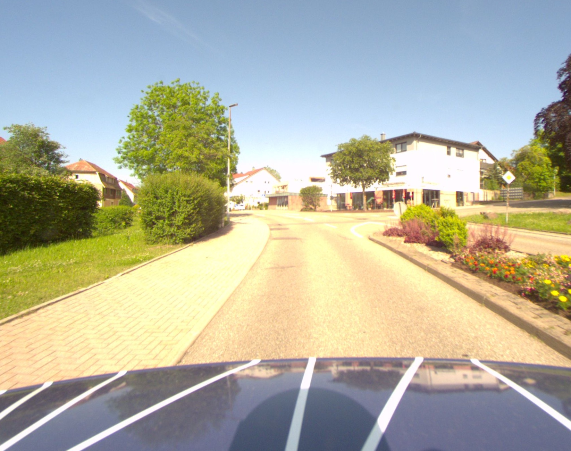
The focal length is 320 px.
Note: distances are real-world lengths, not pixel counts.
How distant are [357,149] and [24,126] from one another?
86.8 ft

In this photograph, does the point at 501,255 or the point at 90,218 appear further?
the point at 90,218

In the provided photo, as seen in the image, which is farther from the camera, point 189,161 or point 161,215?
point 189,161

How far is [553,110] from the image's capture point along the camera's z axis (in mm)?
23117

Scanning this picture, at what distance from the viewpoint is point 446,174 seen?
3819cm

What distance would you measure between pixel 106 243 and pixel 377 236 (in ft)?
30.1

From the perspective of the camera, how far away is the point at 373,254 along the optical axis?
8699 mm

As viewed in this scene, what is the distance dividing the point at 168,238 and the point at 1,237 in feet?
13.8

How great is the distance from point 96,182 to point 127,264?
85731mm

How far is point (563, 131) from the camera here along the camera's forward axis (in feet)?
73.0

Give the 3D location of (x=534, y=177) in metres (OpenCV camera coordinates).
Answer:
(33.59, -6.39, 39.29)

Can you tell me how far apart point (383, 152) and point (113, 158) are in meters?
25.2

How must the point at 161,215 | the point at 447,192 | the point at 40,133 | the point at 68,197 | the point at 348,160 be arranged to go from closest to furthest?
1. the point at 161,215
2. the point at 68,197
3. the point at 40,133
4. the point at 348,160
5. the point at 447,192

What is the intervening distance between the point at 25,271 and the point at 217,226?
732 cm

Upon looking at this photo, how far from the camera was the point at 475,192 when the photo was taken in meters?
41.2

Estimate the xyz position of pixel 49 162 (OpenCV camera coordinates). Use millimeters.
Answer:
(-16792, -4632, 24077)

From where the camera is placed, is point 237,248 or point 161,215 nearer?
point 161,215

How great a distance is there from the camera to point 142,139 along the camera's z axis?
2515 centimetres

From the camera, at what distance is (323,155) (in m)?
51.7

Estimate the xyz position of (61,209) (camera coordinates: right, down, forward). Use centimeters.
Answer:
(-712, -57, 1086)

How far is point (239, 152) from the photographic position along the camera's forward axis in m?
28.9

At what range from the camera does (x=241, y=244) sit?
11.3m

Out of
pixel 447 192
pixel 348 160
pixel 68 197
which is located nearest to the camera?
pixel 68 197
